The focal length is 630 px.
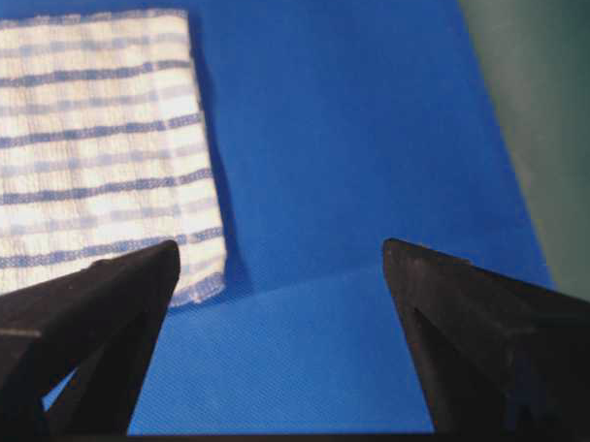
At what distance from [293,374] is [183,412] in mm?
49

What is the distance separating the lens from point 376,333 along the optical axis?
28.6cm

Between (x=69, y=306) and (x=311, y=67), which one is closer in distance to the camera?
(x=69, y=306)

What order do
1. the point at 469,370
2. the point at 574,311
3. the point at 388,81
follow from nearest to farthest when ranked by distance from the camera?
1. the point at 574,311
2. the point at 469,370
3. the point at 388,81

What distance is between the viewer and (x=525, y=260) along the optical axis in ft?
1.025

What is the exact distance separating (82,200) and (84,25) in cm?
8.5

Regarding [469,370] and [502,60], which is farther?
[502,60]

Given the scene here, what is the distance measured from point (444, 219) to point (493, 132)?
0.057 meters

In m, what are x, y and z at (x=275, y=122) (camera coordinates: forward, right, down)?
(0.303, -0.010, -0.047)

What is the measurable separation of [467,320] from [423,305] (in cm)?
2.6

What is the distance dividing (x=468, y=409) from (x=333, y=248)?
0.571 feet

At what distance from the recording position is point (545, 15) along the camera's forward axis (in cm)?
33.8

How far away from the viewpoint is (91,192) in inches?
10.80

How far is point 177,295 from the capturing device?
26.9 centimetres

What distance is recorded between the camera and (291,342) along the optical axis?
0.908 feet

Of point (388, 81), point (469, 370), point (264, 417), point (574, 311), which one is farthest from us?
point (388, 81)

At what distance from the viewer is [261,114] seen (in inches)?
11.91

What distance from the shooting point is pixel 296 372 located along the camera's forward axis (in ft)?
0.899

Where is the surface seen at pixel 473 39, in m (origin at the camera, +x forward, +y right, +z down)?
(0.340, 0.096, -0.098)

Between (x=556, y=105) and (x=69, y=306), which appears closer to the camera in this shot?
(x=69, y=306)

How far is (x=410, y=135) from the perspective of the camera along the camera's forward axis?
317 mm

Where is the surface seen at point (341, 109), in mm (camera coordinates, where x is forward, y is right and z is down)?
(312, 23, -55)

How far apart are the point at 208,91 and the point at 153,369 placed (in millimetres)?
130
